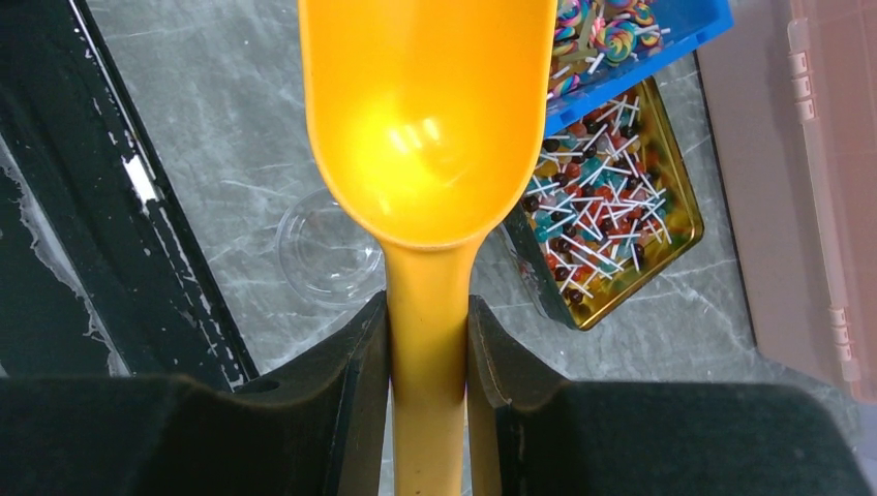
Where's the blue bin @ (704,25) relative to the claw, left or right? right
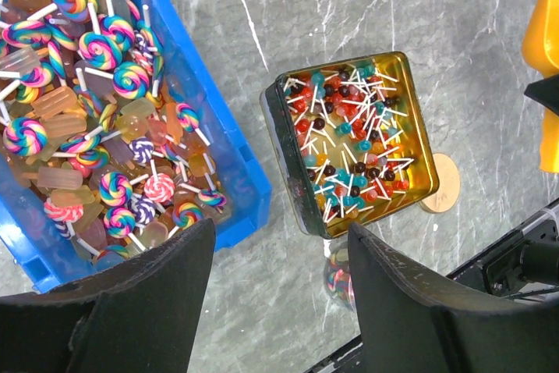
Where's the blue plastic bin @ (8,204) relative to the claw, left or right? left
